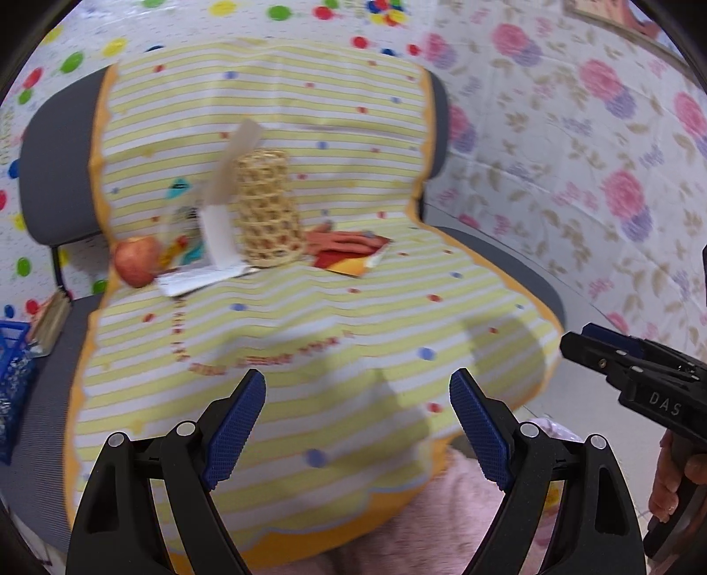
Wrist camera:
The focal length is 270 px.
From the viewpoint of this shot, is pixel (373, 193) under 90 cm away? Return a boolean. -> true
What is the distance between the camera and pixel (337, 134), in centimeters? -> about 37.7 cm
Depth check: is pixel (396, 223) in front of pixel (167, 287) from the camera's point of view? Return a boolean. -> false
